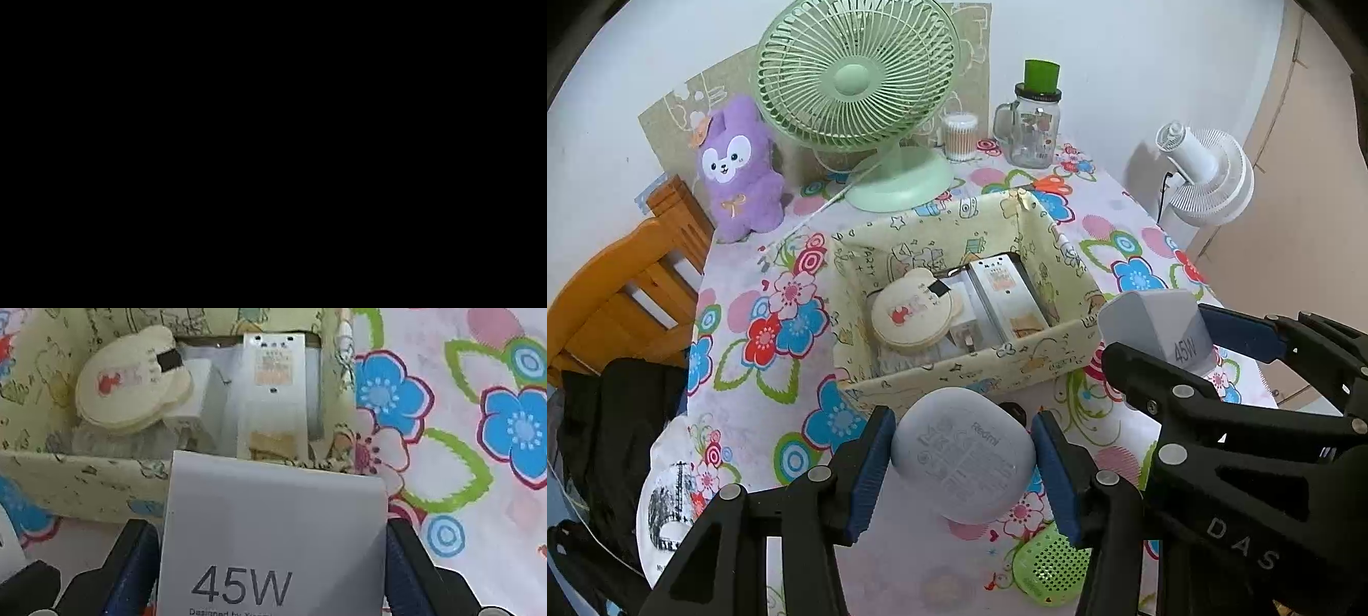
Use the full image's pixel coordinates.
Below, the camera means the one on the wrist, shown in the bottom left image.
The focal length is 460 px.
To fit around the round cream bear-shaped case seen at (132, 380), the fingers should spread 7.7 cm.
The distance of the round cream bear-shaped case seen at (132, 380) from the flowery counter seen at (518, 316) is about 32.3 cm.
